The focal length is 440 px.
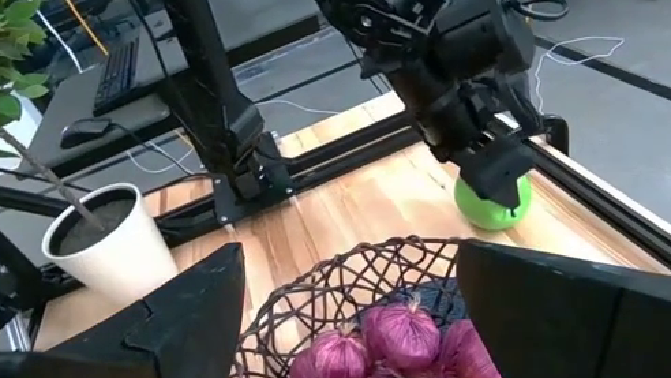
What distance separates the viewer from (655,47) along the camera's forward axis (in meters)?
2.374

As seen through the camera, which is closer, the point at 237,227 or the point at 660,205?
the point at 237,227

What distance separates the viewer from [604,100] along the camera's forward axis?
7.007 ft

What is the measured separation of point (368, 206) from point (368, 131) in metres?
0.175

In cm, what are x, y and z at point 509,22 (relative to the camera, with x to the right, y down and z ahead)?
(15.2, -14.6, 39.3)

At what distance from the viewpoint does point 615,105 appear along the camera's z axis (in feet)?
6.850

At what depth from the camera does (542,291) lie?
78 millimetres

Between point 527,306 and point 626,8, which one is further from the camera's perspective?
point 626,8

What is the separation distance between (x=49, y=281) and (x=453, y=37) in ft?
2.161

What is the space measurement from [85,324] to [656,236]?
70.6 cm

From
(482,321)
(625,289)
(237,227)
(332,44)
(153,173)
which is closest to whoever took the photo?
(625,289)

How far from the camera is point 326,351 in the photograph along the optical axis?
1.124 ft

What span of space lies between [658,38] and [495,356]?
9.813ft

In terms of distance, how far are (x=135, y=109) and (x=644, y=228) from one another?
0.990 meters

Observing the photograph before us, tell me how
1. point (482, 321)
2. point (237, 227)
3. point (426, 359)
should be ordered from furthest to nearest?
1. point (237, 227)
2. point (426, 359)
3. point (482, 321)

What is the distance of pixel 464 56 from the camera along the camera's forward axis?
415mm

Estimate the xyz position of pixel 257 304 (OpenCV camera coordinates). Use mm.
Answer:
(-97, 142, 538)

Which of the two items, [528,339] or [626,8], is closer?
[528,339]

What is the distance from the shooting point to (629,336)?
2.40 inches

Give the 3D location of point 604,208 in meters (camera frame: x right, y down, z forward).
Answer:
(0.297, 0.021, 0.504)

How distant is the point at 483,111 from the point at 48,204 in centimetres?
57.4

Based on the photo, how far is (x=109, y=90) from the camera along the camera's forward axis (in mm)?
1079

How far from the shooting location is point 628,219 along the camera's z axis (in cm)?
48.7
